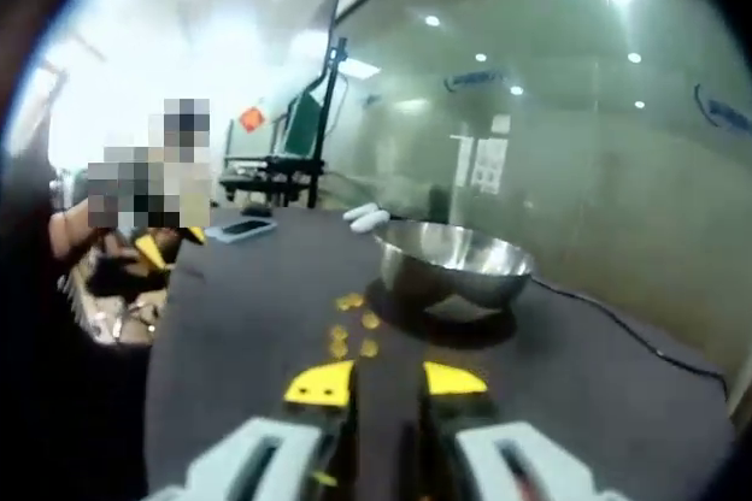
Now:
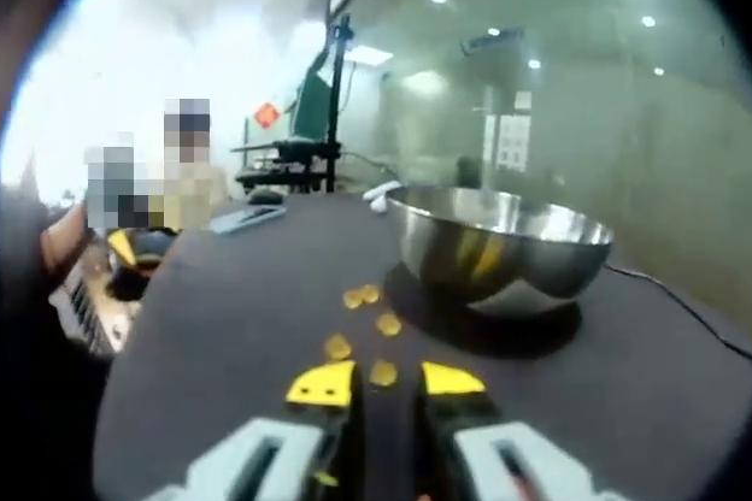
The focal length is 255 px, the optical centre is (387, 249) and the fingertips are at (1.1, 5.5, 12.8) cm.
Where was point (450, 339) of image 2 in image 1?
[415, 333]
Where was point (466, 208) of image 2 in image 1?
[430, 239]
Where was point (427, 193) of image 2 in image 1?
[401, 229]
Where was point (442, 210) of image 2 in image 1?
[411, 242]
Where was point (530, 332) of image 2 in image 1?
[470, 331]
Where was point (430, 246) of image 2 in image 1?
[401, 270]
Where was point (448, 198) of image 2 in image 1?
[417, 231]
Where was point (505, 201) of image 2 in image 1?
[459, 235]
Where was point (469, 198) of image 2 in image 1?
[433, 231]
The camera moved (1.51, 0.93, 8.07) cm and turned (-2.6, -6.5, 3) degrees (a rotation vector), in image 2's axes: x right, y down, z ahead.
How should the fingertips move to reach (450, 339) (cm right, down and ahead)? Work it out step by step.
In image 1: (415, 333)
Lens distortion: small
With the camera's turn undone = (415, 333) rotated by (2.6, 6.5, -3) degrees = (448, 320)
Disparity in y = 320 - 339 = -19 px
Pixels from centre = 320 - 249 = 71 px
Depth = (focal length × move down - pixels from centre × move ahead) / disparity = (255 × 0.93 - 71 × 8.07) / (-19) = (237.15 - 572.97) / (-19) = -335.82 / (-19) = 17.7 cm
Right of the camera ≈ 4.6 cm
Down from the camera ≈ 6.7 cm
Offset = (right, down, depth) - fingertips = (4.6, 6.7, 17.7) - (1.1, 5.5, 12.8) = (3.5, 1.2, 4.9) cm
Would closing now pinch that exact spot? no
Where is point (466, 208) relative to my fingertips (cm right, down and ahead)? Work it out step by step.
In image 1: (430, 239)
Lens distortion: too large to triangulate
Depth ≈ 26.9 cm
Right of the camera ≈ 8.7 cm
Down from the camera ≈ -4.4 cm
Offset = (right, down, depth) - fingertips = (8.7, -4.4, 26.9) - (1.1, 5.5, 12.8) = (7.6, -9.9, 14.1) cm
Would closing now pinch that exact spot? no
